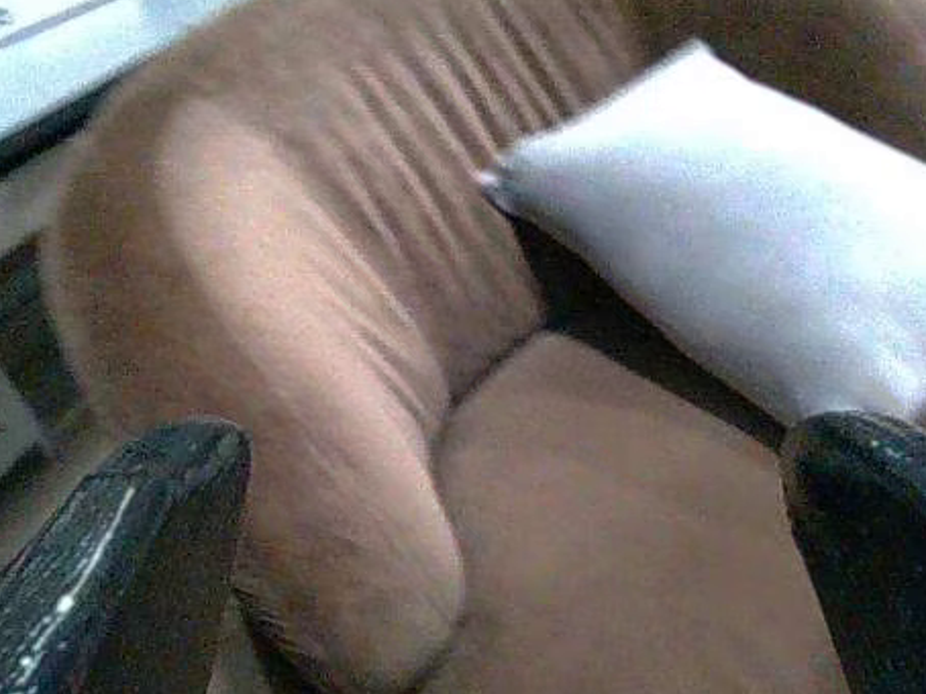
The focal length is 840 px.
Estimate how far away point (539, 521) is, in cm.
63.0
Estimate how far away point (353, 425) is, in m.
0.510
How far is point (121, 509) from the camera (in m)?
0.072
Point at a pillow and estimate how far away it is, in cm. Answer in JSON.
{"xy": [827, 272], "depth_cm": 56.7}
